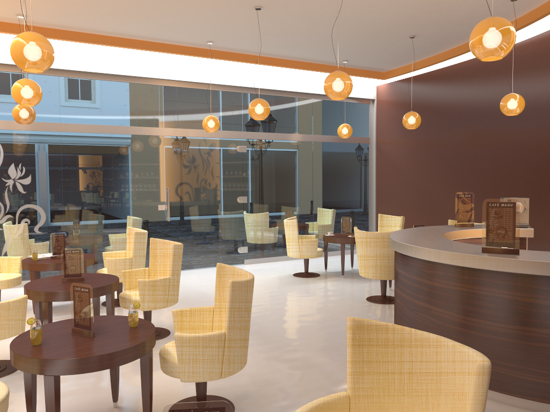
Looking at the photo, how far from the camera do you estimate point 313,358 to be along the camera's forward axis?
14.6ft

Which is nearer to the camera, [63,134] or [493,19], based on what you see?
[493,19]

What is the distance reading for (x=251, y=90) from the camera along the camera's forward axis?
9398 millimetres

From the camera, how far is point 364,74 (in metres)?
10.1

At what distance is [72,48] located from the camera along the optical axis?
775 cm

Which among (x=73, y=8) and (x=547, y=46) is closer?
(x=73, y=8)

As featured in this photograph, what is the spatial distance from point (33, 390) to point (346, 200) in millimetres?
8266

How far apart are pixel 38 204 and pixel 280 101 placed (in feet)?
16.1

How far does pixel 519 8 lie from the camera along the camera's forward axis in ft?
21.4

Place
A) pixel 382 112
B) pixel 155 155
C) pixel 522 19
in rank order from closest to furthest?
pixel 522 19 → pixel 155 155 → pixel 382 112

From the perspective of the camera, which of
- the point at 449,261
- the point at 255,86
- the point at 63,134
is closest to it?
the point at 449,261

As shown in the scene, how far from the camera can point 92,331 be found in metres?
3.03

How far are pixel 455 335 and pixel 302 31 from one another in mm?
5360

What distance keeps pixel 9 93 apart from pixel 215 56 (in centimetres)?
337

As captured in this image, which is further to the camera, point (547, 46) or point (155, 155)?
point (155, 155)

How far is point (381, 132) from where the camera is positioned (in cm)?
1072

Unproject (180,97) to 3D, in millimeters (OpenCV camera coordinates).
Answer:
(-1729, -1995, 8735)

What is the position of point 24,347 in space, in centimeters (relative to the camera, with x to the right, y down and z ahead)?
(-150, 85, 285)

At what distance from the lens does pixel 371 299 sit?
663 cm

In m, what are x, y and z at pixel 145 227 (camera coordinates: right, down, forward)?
(-2.31, 0.39, 8.53)

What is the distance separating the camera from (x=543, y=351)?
3.32 metres

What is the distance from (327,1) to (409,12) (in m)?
1.25

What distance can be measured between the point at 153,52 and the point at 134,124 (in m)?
1.27
